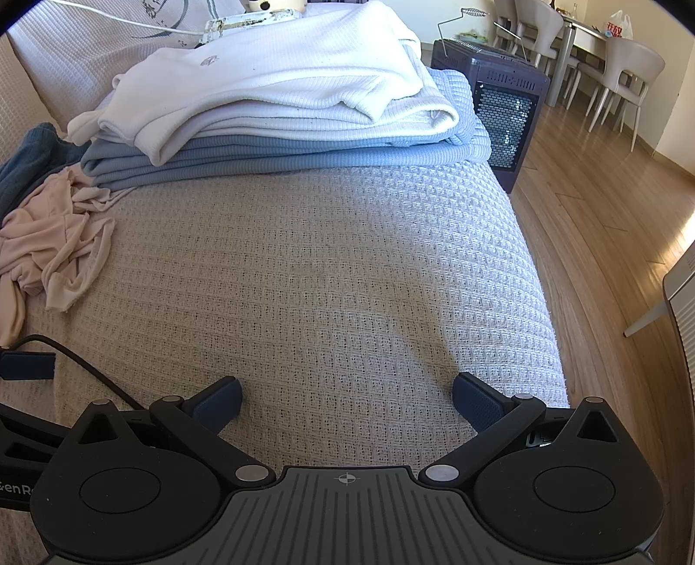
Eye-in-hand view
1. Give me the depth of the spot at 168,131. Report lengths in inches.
Approximately 6.6 in.
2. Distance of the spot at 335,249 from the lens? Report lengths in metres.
0.182 m, roughly.
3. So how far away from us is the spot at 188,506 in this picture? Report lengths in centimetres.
Estimated at 4.5 cm.
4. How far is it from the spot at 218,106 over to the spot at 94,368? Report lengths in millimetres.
approx 185 mm
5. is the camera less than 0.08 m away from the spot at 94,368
Nope.
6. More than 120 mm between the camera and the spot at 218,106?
Yep.
